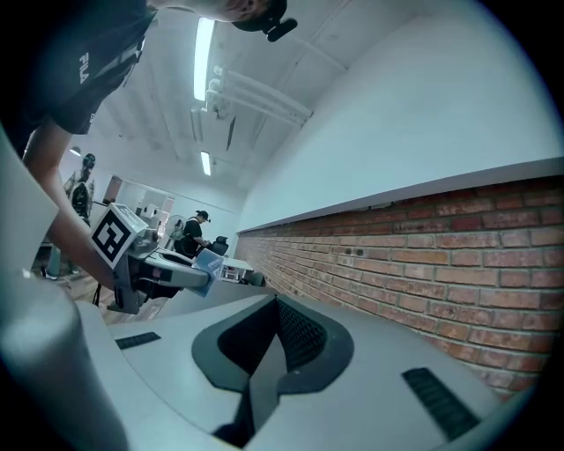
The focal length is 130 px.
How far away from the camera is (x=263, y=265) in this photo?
65.43 inches

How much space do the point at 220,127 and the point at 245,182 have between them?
6.858 ft

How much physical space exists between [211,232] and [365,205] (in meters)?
4.285

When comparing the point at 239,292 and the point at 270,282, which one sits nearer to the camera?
the point at 239,292

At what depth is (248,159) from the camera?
2.903m

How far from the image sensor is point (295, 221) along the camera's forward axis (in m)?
1.267

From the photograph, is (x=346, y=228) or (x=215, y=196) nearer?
(x=346, y=228)

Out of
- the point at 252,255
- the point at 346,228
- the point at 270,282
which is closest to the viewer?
the point at 346,228

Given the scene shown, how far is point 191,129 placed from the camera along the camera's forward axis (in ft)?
7.439

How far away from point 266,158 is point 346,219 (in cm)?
258.8

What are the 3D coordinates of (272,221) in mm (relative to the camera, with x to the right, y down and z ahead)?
(-88, -66, 1476)

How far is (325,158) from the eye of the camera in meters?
0.856

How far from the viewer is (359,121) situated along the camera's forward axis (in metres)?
0.610

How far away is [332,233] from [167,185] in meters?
4.969

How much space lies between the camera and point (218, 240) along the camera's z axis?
9.258 feet

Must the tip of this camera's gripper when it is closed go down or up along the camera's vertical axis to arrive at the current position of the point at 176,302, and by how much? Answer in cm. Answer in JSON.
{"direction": "down", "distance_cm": 33.2}

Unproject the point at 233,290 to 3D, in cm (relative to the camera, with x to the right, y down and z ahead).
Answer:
(-35.8, 48.3, 93.5)

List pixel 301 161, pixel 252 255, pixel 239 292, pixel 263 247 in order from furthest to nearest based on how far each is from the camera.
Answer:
pixel 252 255 > pixel 263 247 > pixel 301 161 > pixel 239 292

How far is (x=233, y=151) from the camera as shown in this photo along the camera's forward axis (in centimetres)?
270.7

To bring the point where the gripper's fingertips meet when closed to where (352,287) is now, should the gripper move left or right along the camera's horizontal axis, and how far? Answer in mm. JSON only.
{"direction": "right", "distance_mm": 359}

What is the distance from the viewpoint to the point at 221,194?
4.065 m

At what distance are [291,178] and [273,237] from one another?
73.6 centimetres

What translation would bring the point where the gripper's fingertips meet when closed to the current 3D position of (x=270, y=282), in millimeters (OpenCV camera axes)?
(-95, 531, 1244)

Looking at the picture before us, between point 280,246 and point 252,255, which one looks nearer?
point 280,246

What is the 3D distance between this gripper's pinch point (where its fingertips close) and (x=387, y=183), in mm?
572

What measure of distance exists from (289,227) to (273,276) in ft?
1.745

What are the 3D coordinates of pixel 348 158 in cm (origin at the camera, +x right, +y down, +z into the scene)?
(37.8, -38.2, 64.6)
